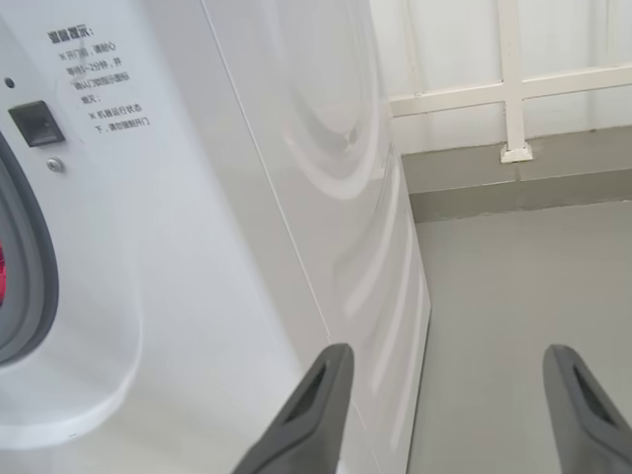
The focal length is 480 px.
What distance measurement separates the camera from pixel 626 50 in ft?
3.273

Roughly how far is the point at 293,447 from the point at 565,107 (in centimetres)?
128.4

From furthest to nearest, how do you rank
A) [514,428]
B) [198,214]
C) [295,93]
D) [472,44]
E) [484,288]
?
[472,44] → [484,288] → [514,428] → [295,93] → [198,214]

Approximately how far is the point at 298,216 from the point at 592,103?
1.078 metres

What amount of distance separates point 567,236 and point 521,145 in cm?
28.7

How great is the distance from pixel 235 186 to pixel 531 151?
98.3 cm

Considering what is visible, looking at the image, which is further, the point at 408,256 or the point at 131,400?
the point at 408,256

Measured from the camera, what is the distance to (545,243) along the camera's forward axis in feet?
2.926

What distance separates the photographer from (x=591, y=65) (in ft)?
3.390

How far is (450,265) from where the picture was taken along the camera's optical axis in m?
0.922

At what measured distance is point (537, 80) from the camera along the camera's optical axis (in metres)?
1.026

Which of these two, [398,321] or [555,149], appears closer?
[398,321]

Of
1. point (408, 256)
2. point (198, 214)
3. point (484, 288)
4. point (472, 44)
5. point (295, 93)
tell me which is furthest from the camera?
point (472, 44)

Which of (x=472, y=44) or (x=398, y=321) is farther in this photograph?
(x=472, y=44)

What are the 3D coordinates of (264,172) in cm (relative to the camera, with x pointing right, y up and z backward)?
(-2.9, 3.7, -30.9)

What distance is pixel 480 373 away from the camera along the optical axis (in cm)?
64.0

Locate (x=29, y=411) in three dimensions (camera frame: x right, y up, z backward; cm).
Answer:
(-24.0, -15.0, -44.4)

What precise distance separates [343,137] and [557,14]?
83.8 cm

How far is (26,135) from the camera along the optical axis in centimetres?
30.0

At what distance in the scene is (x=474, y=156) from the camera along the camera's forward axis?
1.188 meters

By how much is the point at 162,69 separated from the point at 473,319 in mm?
630

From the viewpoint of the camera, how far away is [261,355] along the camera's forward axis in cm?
31.6

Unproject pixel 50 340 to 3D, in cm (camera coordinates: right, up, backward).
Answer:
(-19.2, -7.8, -39.1)
